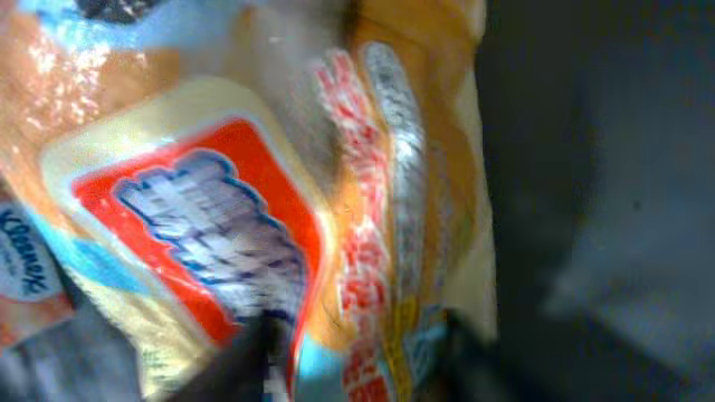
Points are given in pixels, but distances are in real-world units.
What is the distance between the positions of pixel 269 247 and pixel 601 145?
0.094 metres

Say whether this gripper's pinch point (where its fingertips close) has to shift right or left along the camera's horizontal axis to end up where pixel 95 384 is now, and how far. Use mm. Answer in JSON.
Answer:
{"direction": "left", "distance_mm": 103}

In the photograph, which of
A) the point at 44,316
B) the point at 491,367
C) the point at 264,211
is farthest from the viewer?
the point at 44,316

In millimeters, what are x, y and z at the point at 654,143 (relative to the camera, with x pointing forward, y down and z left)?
(96, -16, -80)

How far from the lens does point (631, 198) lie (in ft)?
0.324

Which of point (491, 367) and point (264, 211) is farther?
point (264, 211)

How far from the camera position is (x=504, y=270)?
109mm

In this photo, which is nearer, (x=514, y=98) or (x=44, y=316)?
(x=514, y=98)

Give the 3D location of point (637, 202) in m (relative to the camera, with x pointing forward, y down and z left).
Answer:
(0.098, 0.000, -0.077)

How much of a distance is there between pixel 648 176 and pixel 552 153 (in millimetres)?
25

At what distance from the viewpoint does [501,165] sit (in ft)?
0.350

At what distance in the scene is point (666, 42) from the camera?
0.094m

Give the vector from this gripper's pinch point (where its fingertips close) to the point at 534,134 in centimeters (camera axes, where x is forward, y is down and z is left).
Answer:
(0.9, -5.3, -5.2)

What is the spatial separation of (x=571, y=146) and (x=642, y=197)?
0.075 feet

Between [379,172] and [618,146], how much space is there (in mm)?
69

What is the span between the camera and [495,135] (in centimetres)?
10.7

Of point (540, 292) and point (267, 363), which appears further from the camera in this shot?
point (540, 292)

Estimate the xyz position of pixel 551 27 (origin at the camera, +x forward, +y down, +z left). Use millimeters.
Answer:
(101, -49, -54)

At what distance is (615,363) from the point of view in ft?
0.342

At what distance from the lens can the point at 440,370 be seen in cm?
8.8

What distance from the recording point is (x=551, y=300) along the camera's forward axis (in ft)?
0.350

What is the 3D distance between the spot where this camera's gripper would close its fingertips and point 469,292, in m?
0.034

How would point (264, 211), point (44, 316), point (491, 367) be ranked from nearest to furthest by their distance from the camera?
point (491, 367)
point (264, 211)
point (44, 316)

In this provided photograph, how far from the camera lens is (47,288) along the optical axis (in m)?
0.143

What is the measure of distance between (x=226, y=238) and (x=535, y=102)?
3.64 inches

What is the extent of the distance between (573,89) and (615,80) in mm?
10

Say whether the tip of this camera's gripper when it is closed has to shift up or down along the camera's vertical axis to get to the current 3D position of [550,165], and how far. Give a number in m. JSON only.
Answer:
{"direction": "up", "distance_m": 0.044}
